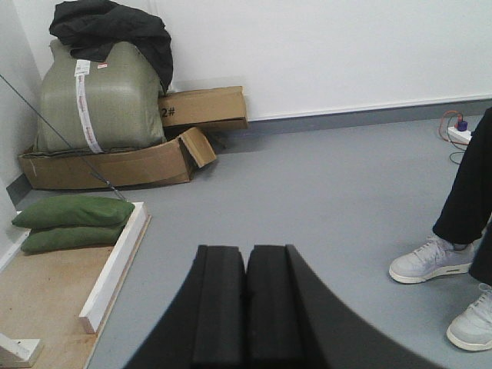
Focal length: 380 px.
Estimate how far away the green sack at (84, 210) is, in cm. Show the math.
True span ≈ 45.9 cm
Endpoints: (20, 213), (133, 209)
Apparent span = √((133 − 20)² + (213 − 209)²) = 113 px
Distance from the camera = focal length × true span / apparent span = 380 × 45.9 / 113 = 154.4 cm
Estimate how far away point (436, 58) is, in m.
2.24
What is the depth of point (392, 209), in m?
1.64
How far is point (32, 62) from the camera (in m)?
2.32
